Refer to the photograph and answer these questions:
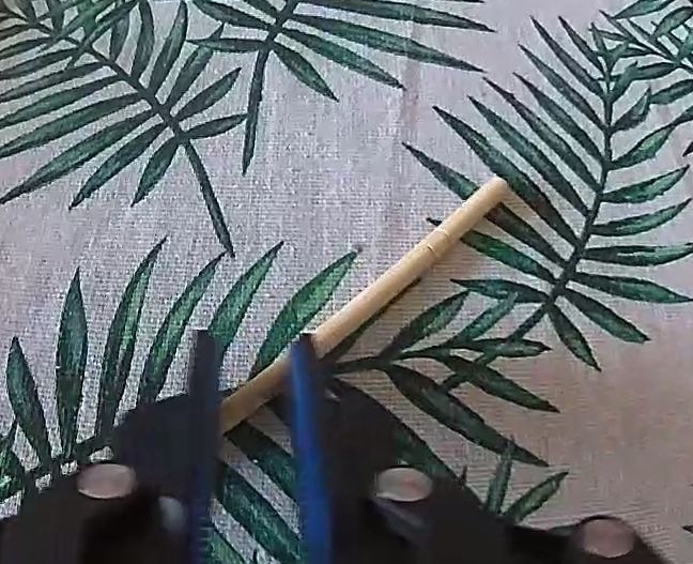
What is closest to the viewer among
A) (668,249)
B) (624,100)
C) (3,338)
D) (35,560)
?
(35,560)

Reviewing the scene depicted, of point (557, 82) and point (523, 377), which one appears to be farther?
point (557, 82)

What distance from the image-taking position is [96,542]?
0.070m

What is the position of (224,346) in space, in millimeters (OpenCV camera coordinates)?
(-26, 14, 139)

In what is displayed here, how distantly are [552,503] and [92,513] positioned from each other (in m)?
0.095

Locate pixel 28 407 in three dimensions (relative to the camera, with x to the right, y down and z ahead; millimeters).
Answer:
(-67, 29, 128)

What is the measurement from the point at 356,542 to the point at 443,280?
7.9cm

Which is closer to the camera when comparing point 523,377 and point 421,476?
point 421,476

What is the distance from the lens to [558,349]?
0.144 m

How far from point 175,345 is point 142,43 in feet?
0.302

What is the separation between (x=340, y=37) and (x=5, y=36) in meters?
0.103

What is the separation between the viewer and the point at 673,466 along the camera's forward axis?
134 millimetres

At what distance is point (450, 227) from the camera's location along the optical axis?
155mm

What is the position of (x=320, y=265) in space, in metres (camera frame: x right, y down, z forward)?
(-0.006, -0.004, 0.149)

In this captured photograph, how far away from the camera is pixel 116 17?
17.7 centimetres

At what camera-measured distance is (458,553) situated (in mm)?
74

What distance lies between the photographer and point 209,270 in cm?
14.6

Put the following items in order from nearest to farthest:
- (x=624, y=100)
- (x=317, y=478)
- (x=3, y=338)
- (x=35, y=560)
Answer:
(x=35, y=560) → (x=317, y=478) → (x=3, y=338) → (x=624, y=100)

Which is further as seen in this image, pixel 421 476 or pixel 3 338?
pixel 3 338

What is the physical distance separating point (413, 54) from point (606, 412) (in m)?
0.109

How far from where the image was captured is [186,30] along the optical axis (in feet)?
0.579

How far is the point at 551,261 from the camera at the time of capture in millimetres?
154

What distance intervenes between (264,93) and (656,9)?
14.3 centimetres
